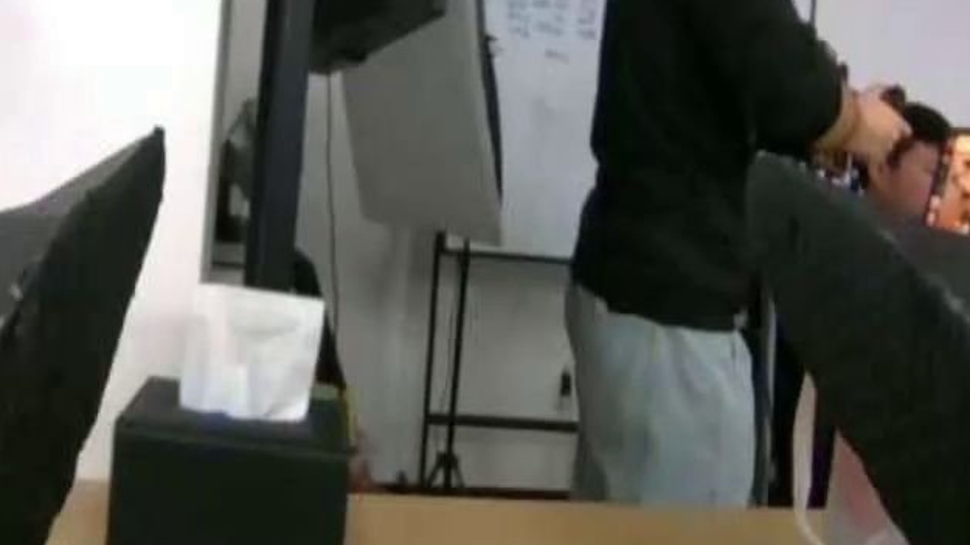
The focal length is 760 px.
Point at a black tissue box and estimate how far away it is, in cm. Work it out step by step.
Position in the image: (218, 492)
Edges: (112, 469), (348, 492)
Apparent size = √((348 - 112)² + (492 - 469)²) = 237 px
True size ≈ 19.4 cm
Distance = focal length · true size / apparent size = 760 · 19.4 / 237 = 62.2 cm
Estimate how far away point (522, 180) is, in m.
2.770
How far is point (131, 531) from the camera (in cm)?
61.2
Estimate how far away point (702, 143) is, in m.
1.353
